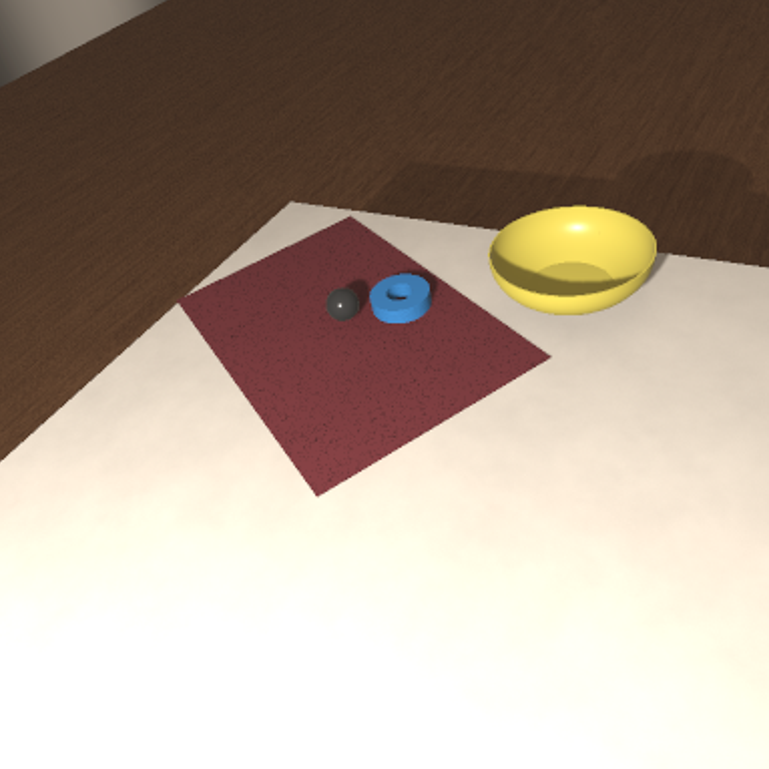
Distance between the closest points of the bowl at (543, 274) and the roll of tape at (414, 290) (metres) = 0.076
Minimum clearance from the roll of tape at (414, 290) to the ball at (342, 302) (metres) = 0.014
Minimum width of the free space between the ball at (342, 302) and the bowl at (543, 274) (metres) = 0.157
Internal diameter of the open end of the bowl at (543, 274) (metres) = 0.168
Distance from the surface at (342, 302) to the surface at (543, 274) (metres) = 0.237
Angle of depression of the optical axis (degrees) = 43
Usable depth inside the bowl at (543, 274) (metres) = 0.052
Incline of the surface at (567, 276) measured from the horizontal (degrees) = 0
